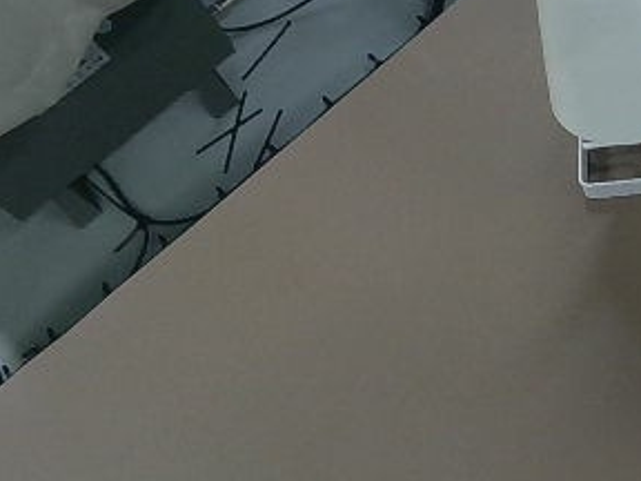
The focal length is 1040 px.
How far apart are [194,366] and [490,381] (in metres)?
0.178

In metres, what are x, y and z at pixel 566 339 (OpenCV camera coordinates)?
(0.122, 0.049, 0.515)

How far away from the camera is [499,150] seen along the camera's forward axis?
1.912 feet

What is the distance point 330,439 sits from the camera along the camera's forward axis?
1.790 feet

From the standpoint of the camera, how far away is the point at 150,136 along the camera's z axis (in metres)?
1.768

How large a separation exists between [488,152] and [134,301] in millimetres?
235

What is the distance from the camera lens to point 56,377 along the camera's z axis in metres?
0.643

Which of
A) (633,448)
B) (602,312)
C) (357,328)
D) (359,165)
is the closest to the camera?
(633,448)

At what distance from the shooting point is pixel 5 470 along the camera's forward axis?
0.625 meters

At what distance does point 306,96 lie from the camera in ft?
5.471

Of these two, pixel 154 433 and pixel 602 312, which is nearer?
pixel 602 312

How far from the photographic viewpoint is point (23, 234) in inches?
70.47

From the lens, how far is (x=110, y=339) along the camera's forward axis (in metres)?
0.639

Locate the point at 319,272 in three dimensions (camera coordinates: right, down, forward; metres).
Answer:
(-0.001, 0.018, 0.597)

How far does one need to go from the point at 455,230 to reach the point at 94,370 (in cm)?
23.5

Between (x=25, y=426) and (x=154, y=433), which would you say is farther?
(x=25, y=426)

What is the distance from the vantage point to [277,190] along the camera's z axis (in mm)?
638

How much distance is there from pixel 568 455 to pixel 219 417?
0.196m

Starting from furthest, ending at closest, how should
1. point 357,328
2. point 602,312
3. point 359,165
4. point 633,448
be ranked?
point 359,165 > point 357,328 > point 602,312 > point 633,448

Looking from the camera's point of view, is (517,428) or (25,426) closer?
(517,428)

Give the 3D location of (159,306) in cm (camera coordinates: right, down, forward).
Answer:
(-9.8, 4.0, 63.5)

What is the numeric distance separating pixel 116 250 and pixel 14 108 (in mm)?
496

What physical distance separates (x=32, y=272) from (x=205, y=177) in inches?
13.33
